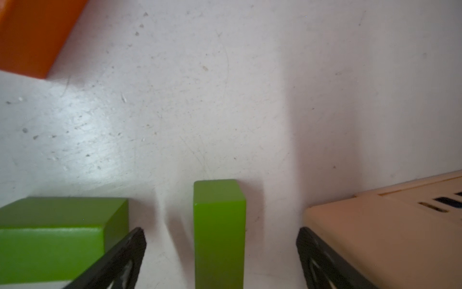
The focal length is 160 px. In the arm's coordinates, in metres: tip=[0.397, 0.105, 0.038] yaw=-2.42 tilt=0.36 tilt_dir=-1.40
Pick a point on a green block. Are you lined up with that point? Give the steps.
Green block: pixel (219, 225)
Spot straight below the gripper: (224, 236)
Offset right in the image ≈ -0.003 m
Offset up in the image ≈ 0.008 m
Image right, in the arm's axes = (cos(yaw), sin(yaw)) = (cos(-2.42), sin(-2.42)) = (-0.751, -0.661)
Image up, in the arm's axes = (-sin(yaw), cos(yaw)) = (0.661, -0.751)
Move = offset right * image right + offset up * image up = -0.003 * (-0.751, -0.661) + 0.008 * (0.661, -0.751) = (0.008, -0.004) m
Target = tip + move = (0.397, 0.105) + (0.008, -0.004) = (0.405, 0.101) m
Length of the move = sqrt(0.008^2 + (-0.004)^2) = 0.009 m
Lined up (within 0.02 m)? 0.009 < 0.02, so yes
